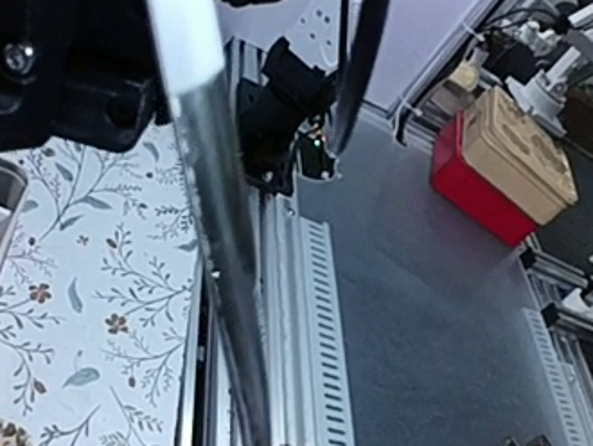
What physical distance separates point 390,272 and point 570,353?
1.091 ft

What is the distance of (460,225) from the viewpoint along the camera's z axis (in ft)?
2.83

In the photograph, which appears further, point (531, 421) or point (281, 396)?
point (531, 421)

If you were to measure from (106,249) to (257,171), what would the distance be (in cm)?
22.0

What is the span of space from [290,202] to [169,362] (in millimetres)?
267

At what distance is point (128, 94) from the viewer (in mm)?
129

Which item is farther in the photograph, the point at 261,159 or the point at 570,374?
the point at 570,374

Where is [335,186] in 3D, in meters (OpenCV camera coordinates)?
(0.047, -0.045, 0.746)

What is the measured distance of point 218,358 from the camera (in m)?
0.48

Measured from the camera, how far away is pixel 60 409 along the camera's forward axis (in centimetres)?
37.9

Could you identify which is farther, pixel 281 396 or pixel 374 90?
pixel 374 90

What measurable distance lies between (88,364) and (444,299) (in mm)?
439

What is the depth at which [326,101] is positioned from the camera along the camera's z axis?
0.66 meters

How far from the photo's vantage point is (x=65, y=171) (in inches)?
20.37

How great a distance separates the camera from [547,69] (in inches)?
55.24

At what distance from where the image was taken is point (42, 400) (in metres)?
0.38

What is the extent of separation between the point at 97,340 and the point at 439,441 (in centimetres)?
32.9

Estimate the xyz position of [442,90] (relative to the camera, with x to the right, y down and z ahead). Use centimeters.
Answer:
(26.7, -23.6, 107.4)

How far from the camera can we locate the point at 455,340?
674mm

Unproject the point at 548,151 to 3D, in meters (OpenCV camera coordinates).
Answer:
(0.403, -0.107, 0.918)

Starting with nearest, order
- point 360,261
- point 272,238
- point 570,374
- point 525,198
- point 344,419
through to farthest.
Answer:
point 344,419 → point 272,238 → point 360,261 → point 570,374 → point 525,198

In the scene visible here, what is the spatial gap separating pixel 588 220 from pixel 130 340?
11.810ft

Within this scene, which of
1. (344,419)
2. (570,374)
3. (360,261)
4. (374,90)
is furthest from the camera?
(374,90)
